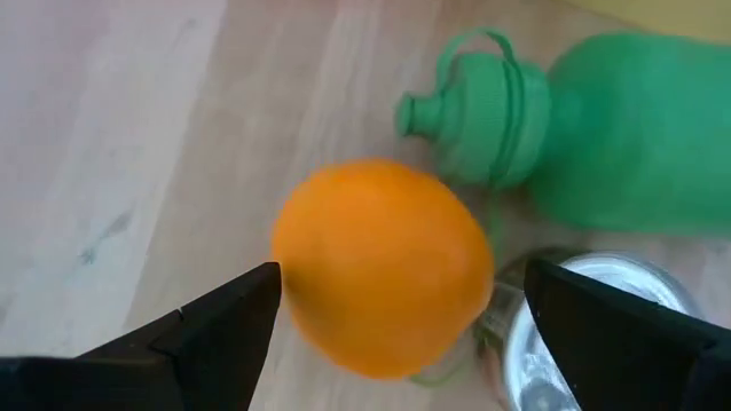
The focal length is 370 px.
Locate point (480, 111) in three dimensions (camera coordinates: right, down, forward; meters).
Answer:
(0.037, -0.030, 0.120)

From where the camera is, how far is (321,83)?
172mm

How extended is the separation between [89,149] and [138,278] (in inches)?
2.37

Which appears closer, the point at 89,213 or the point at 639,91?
the point at 639,91

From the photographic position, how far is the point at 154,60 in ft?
0.542

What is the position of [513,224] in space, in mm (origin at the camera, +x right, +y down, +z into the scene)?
(72, 9, 178)

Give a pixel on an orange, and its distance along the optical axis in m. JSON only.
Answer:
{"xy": [383, 268], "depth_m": 0.105}

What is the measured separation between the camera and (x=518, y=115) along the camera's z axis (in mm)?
123

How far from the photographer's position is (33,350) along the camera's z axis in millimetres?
156

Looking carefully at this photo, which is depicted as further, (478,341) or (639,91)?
(478,341)

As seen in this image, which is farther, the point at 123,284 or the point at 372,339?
the point at 123,284

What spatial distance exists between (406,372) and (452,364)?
72 millimetres

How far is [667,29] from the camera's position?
0.622ft

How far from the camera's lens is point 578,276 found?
89 millimetres

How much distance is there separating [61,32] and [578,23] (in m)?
0.241

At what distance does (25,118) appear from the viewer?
0.522ft

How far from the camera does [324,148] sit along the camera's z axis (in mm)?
171

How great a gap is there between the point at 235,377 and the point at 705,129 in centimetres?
15.2
